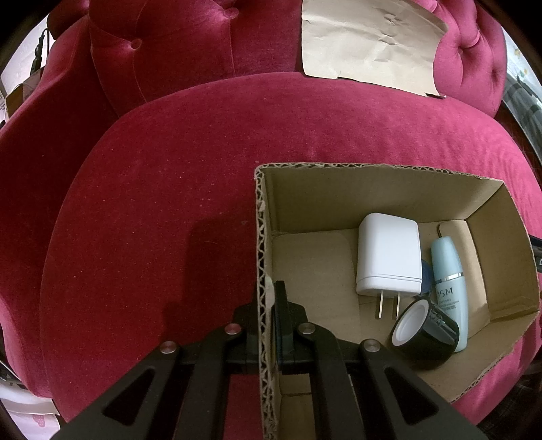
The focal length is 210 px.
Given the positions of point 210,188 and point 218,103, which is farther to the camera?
point 218,103

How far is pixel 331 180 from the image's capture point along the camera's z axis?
0.315 ft

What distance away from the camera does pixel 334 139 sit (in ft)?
0.612

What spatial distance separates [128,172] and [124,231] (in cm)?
8.1

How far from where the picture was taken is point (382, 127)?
0.195 metres

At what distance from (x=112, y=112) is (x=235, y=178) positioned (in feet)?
1.244

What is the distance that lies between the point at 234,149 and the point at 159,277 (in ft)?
0.442

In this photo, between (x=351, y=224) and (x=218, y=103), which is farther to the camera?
(x=218, y=103)

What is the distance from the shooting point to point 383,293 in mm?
108

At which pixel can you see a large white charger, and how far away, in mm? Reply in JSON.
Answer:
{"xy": [388, 258], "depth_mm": 107}

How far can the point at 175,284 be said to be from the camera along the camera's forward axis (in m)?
0.136

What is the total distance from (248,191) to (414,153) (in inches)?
7.45

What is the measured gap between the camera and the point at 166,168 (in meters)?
0.187

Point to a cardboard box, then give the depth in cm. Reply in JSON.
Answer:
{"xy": [261, 237], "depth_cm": 7.6}

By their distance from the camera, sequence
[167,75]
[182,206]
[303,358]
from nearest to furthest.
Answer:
[303,358] < [182,206] < [167,75]

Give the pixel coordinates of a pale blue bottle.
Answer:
(449, 287)

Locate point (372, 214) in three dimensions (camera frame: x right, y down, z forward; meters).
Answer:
(0.067, -0.012, 0.120)

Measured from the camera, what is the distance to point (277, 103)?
222 mm

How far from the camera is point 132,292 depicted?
0.135 meters

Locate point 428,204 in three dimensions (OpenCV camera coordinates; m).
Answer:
(0.116, -0.021, 0.115)
